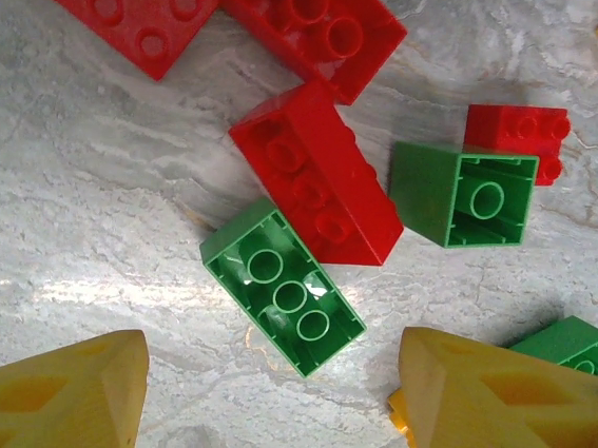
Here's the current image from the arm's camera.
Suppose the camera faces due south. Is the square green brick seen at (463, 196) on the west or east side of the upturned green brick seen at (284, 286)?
West.

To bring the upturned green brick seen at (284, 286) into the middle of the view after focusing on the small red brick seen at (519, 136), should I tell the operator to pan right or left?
Left.

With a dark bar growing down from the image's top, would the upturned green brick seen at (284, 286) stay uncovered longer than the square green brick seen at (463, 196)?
Yes.

